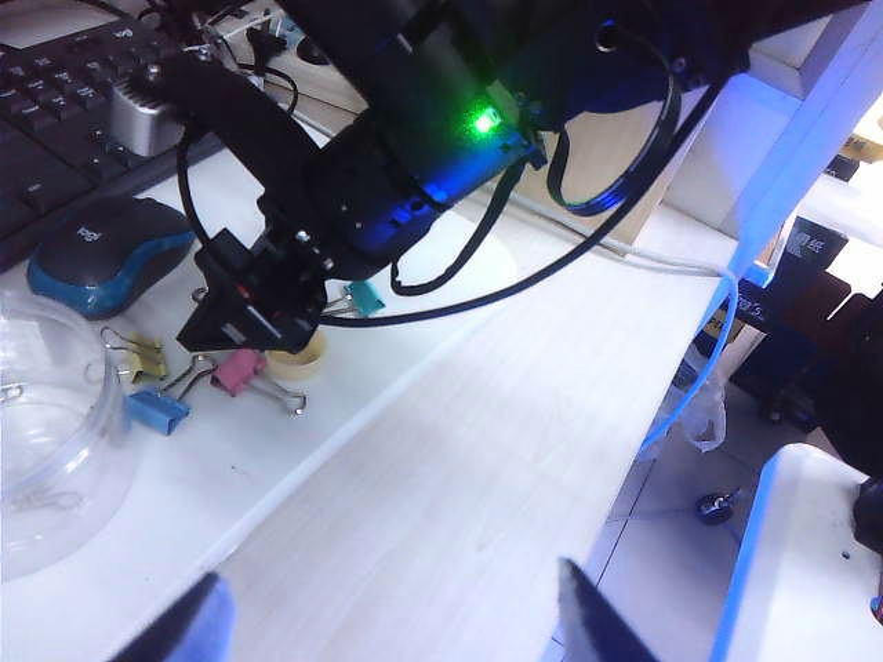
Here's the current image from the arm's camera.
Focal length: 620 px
how far left-right is the pink clip relative to the hand
1) 0.105 m to the left 2) 0.105 m to the right
Answer: 1
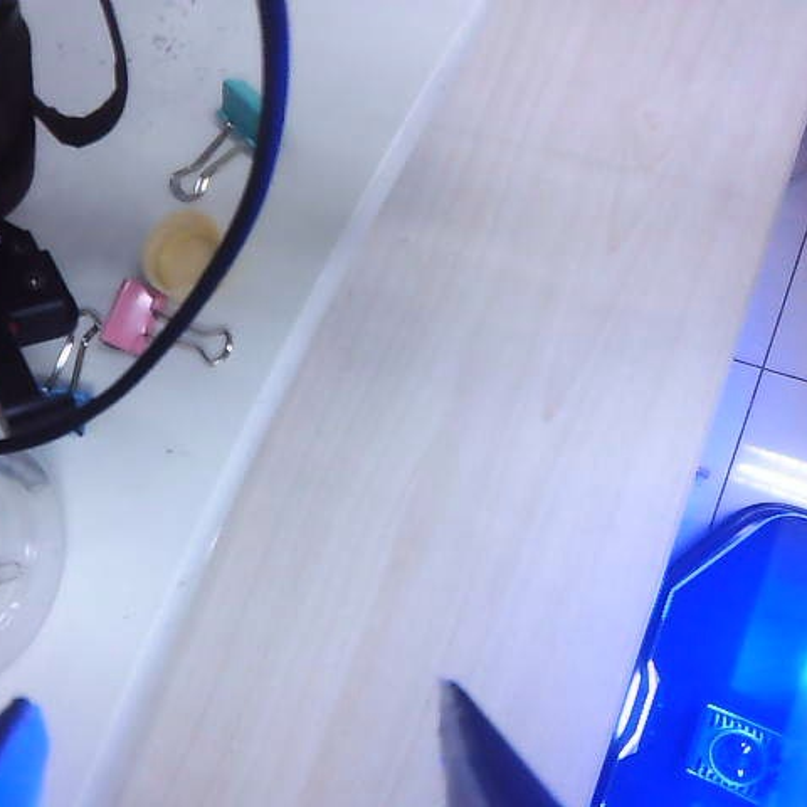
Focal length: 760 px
how far left-right is the pink clip relative to the hand
1) 0.060 m to the right 2) 0.060 m to the left
Answer: 2
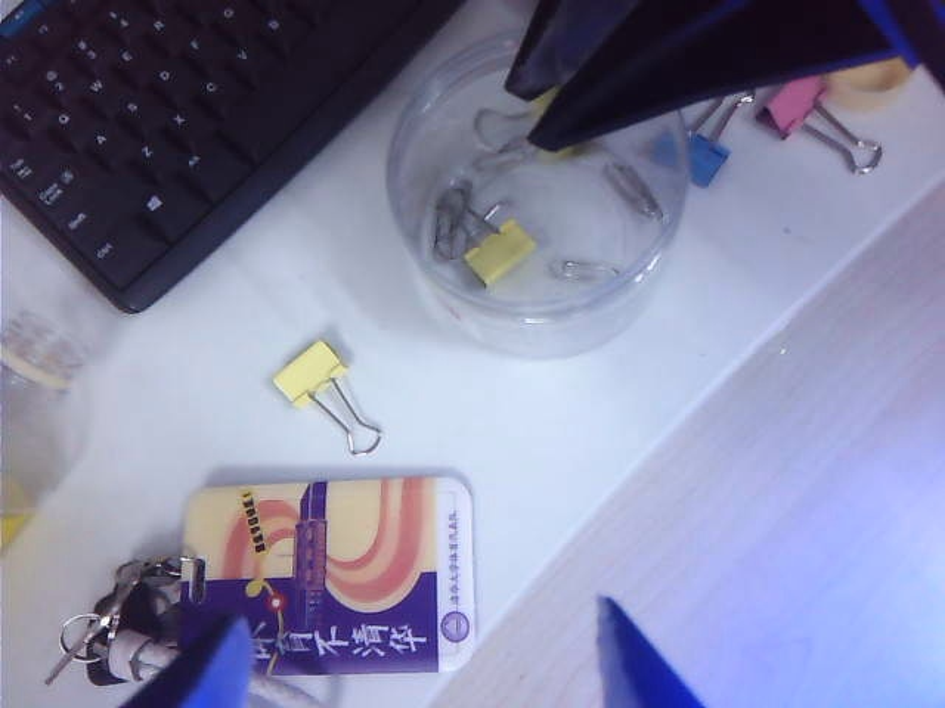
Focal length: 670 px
how far left-right is the pink clip relative to the hand
1) 0.129 m to the right 2) 0.129 m to the left
Answer: 1
